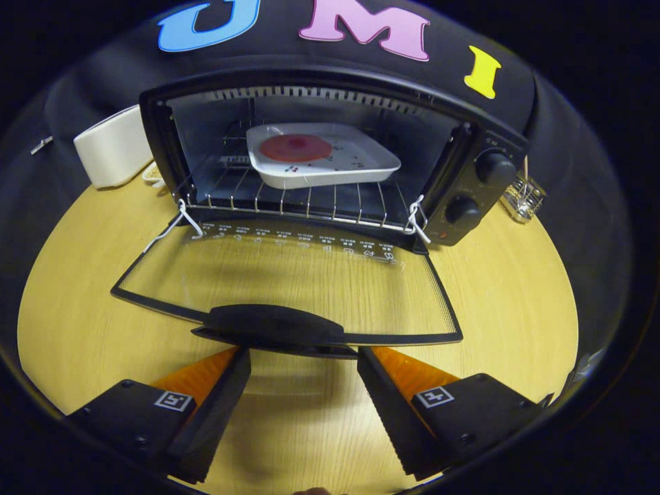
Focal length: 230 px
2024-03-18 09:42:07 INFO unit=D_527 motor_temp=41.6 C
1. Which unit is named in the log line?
The log line names unit D_527.
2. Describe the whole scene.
A black appliance with its glass door folded down stands on a light wooden table, with a white dish holding a round red item on its wire rack. Two black and orange gripper jaws reach in from the bottom of the view. Colourful letters are fixed to the dark backdrop behind, and a white object and a small wire holder sit at either side.
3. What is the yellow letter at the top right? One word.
I
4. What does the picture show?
A robot gripper faces an open black toaster oven with a white dish inside, on a wooden table.
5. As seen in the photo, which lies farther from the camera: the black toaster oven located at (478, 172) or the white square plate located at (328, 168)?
The white square plate
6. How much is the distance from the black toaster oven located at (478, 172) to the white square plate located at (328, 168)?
147 millimeters
